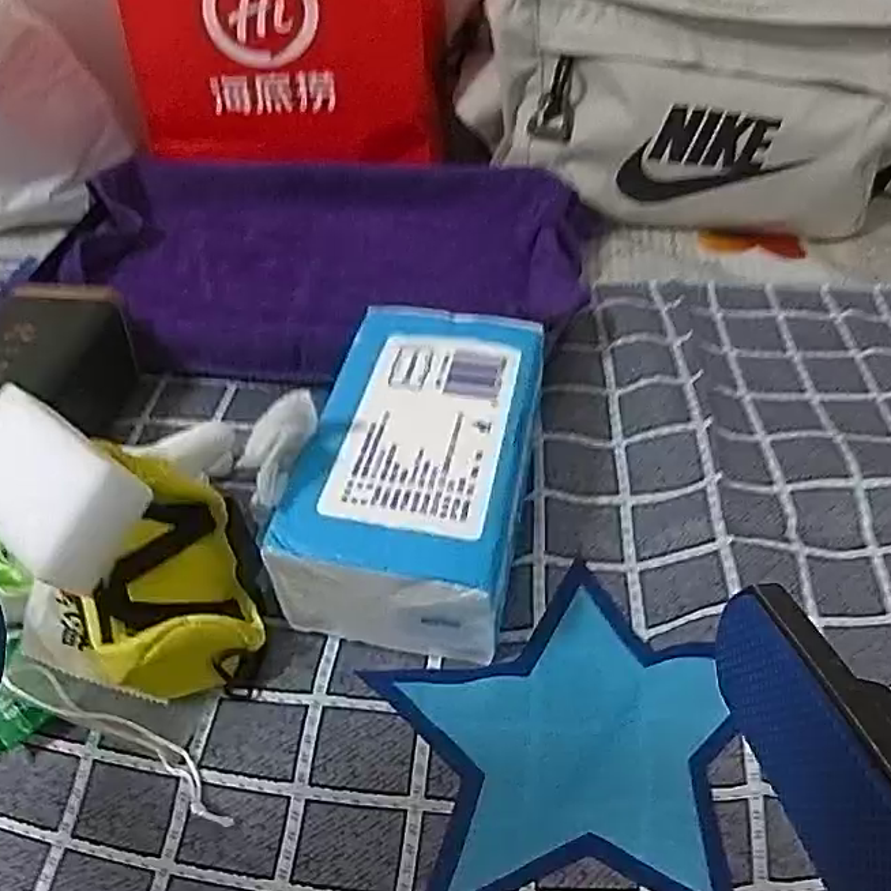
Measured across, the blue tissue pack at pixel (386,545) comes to 0.091 meters.
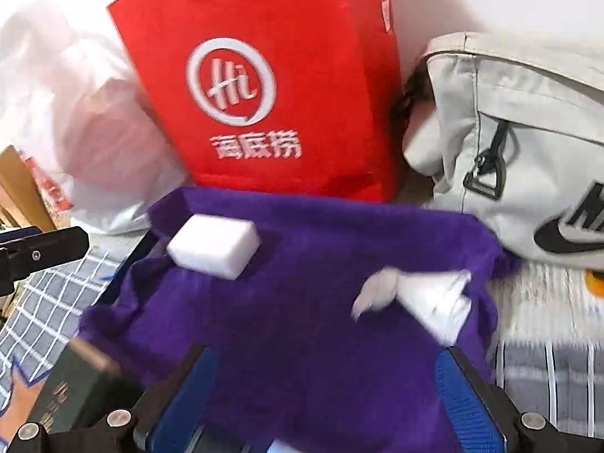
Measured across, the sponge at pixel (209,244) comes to 0.056 meters.
